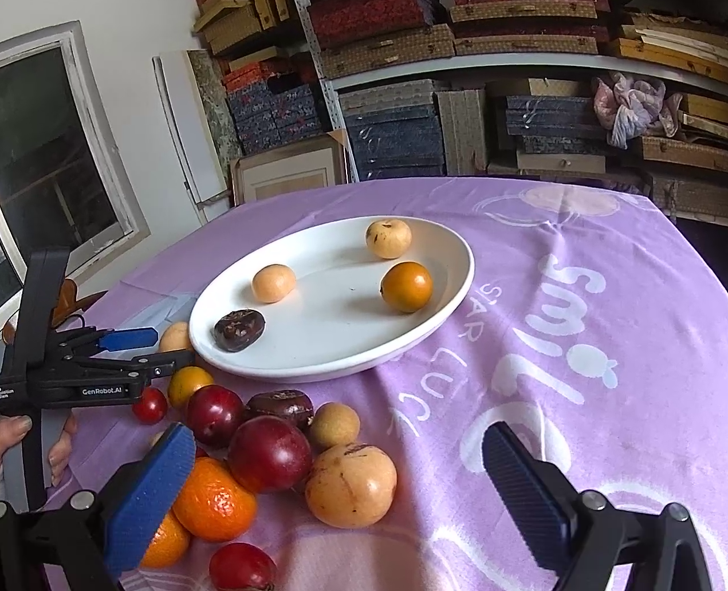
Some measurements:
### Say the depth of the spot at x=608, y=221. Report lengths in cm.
Its depth is about 37.1 centimetres.

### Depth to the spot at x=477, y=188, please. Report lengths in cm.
It's 56.0 centimetres away.

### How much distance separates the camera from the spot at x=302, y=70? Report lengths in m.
The depth is 1.478 metres.

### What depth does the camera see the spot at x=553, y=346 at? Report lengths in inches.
Looks like 8.7 inches.

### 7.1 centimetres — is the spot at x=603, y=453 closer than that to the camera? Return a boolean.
false

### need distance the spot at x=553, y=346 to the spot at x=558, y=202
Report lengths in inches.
About 13.0 inches apart.

